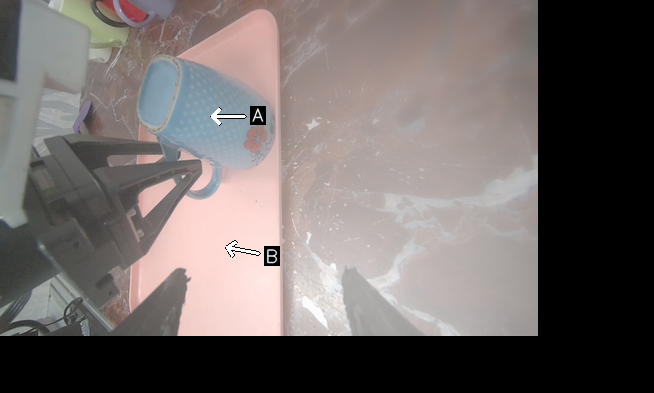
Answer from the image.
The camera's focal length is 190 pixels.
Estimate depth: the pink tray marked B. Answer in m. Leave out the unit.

0.220

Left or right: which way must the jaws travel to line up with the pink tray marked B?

left

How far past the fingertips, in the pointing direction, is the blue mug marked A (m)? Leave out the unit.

0.081

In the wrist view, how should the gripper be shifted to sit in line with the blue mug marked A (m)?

left 0.035, up 0.057

